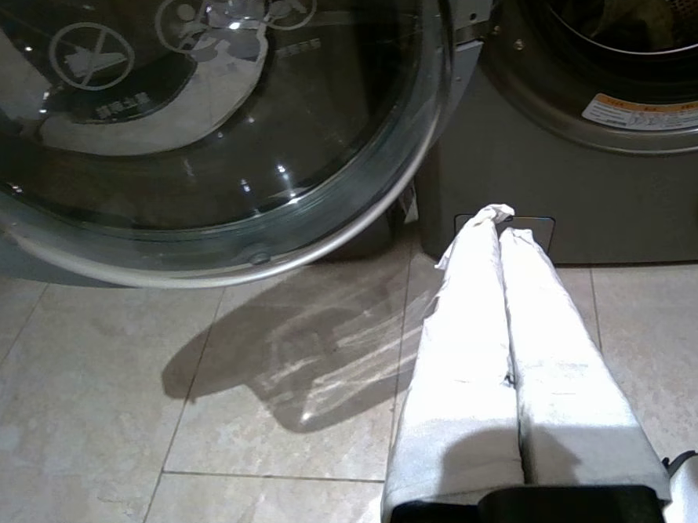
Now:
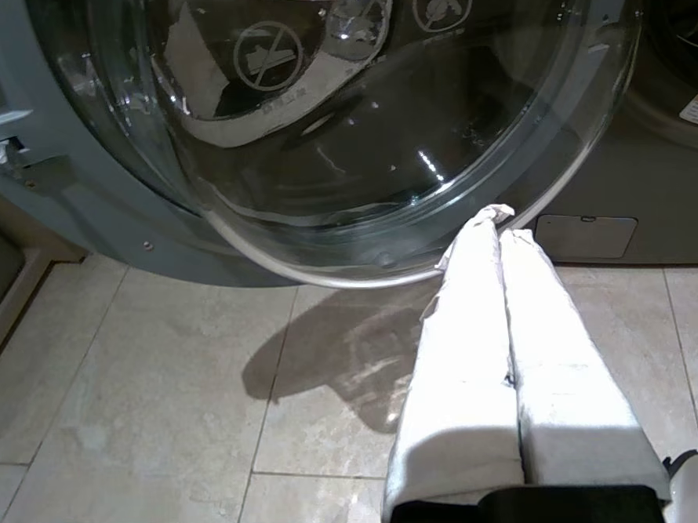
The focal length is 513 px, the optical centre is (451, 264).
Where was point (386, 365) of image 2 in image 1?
[305, 364]
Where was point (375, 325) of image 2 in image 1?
[298, 324]
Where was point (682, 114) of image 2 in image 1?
[585, 115]
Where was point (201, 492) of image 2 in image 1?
[110, 491]
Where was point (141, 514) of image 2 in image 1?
[47, 515]
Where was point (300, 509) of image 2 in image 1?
[207, 508]
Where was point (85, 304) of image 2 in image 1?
[10, 304]
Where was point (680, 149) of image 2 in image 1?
[584, 149]
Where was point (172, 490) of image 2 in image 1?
[81, 490]
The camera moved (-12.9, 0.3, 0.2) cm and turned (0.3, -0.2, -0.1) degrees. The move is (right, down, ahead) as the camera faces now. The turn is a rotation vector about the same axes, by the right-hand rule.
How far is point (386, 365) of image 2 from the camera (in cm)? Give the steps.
In image 1: (305, 364)
Lens distortion: small
Without the rotation = (305, 364) rotated by (-0.3, 0.2, 0.1) degrees = (307, 366)
Disparity in x = 307 - 386 = -79 px
Pixels from centre = 307 - 451 = -144 px
Depth = (focal length * move right - pixels from centre * move ahead) / disparity = (513 * (-12.9) - (-144) * 0.2) / (-79) = (-6617.7 - (-28.8)) / (-79) = -6588.9 / (-79) = 83.4 cm
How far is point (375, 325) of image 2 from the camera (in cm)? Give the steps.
In image 1: (298, 324)
Lens distortion: small
Without the rotation = (298, 324) rotated by (-0.3, 0.2, 0.1) degrees = (300, 326)
Disparity in x = 300 - 375 = -75 px
Pixels from centre = 300 - 451 = -151 px
Depth = (focal length * move right - pixels from centre * move ahead) / disparity = (513 * (-12.9) - (-151) * 0.2) / (-75) = (-6617.7 - (-30.2)) / (-75) = -6587.5 / (-75) = 87.8 cm
